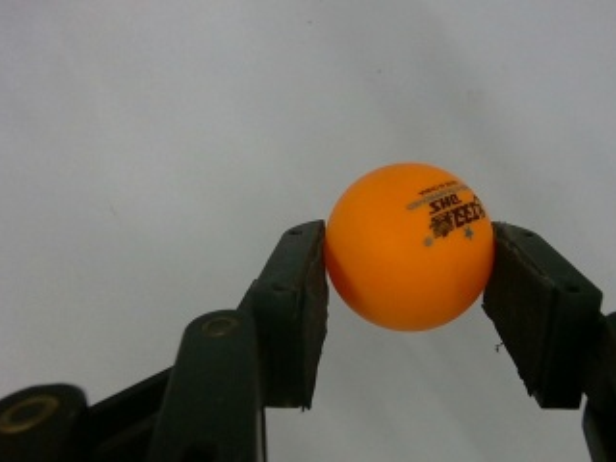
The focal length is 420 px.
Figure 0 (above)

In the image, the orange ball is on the right.
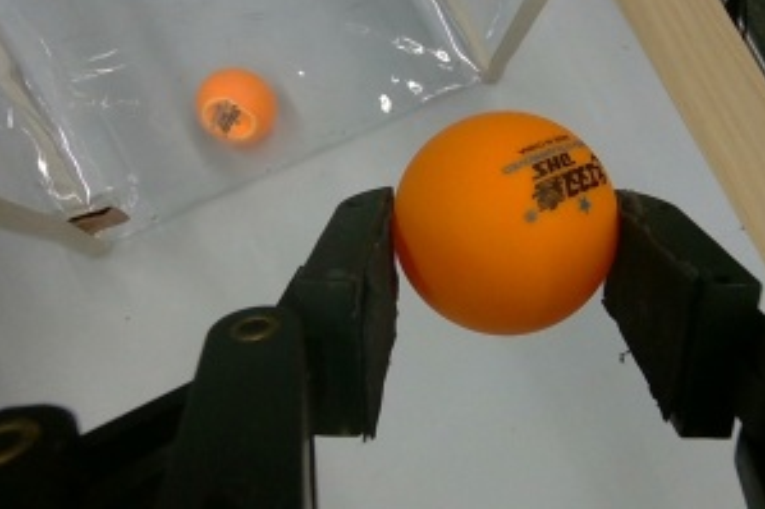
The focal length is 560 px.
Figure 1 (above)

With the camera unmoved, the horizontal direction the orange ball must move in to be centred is right.
